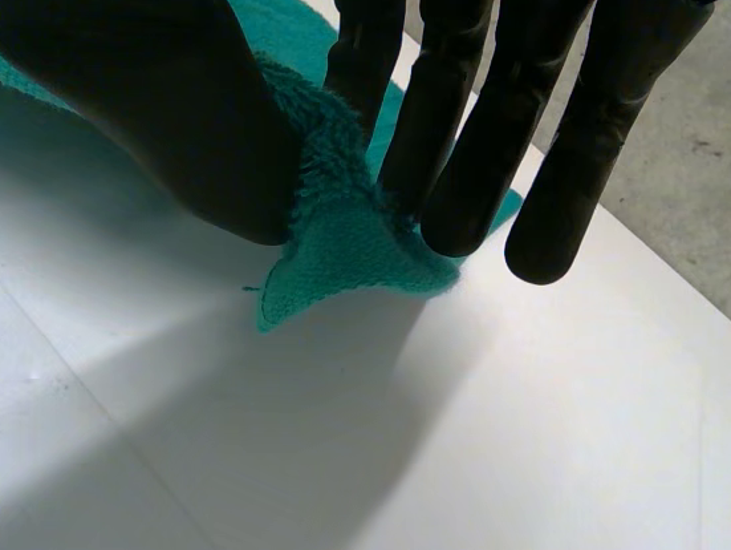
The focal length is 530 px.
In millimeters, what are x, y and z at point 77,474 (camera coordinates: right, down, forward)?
(-72, 50, 133)

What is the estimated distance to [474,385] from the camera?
23.4cm

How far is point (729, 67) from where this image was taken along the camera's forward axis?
469 millimetres

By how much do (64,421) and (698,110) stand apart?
1.873 ft

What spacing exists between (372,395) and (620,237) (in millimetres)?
418

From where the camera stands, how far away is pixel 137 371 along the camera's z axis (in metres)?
0.16

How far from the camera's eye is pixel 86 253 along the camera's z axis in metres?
0.18

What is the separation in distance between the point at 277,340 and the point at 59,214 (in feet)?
0.29

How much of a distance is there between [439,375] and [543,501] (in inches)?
2.55

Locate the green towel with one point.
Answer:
(342, 238)

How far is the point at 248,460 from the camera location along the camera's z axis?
158 millimetres

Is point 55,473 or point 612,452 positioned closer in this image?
point 55,473

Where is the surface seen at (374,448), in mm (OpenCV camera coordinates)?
(3, 61, 185)

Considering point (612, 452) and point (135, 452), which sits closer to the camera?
point (135, 452)

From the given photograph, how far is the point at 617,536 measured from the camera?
8.58 inches

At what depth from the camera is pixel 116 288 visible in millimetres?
175

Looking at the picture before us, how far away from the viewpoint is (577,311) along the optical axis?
34.0 centimetres

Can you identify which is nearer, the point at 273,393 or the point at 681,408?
the point at 273,393
